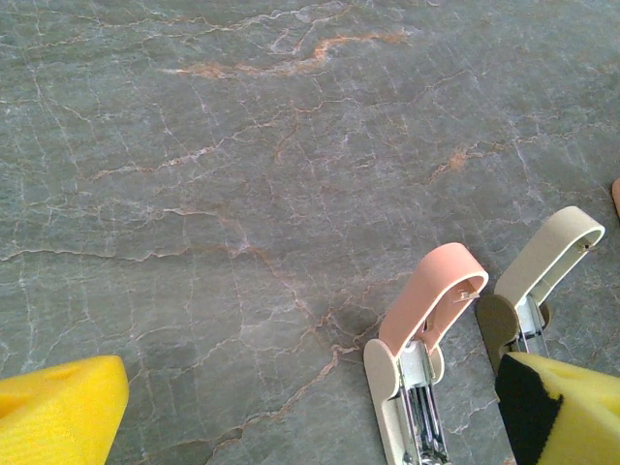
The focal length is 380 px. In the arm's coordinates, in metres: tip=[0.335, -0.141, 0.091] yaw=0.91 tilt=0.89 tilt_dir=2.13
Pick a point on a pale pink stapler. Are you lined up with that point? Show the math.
Pale pink stapler: pixel (403, 360)
Going straight down, the gripper lands at: (241, 377)
Error right in the picture ≈ 0.068 m
Error up in the picture ≈ 0.006 m
Picture right, in the arm's axes = (cos(yaw), sin(yaw)) = (cos(0.91), sin(0.91)) = (0.614, 0.790)
Picture up, in the arm's axes = (-sin(yaw), cos(yaw)) = (-0.790, 0.614)
Move = error right * picture right + error up * picture up = 0.068 * (0.614, 0.790) + 0.006 * (-0.790, 0.614) = (0.037, 0.057) m
New position = tip + move = (0.335, -0.141) + (0.037, 0.057) = (0.372, -0.084) m
Length of the move = sqrt(0.037^2 + 0.057^2) = 0.068 m
Lined up (within 0.02 m)? 0.068 >= 0.02, so no
